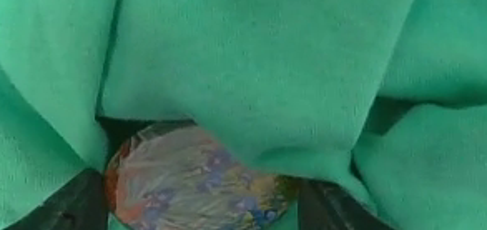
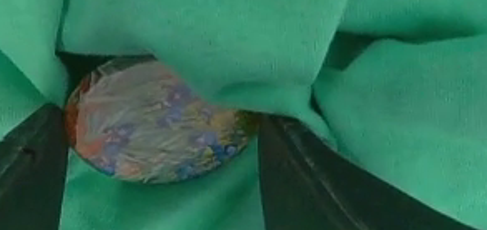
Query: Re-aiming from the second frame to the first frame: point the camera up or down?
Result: up
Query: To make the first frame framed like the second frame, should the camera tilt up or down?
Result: down
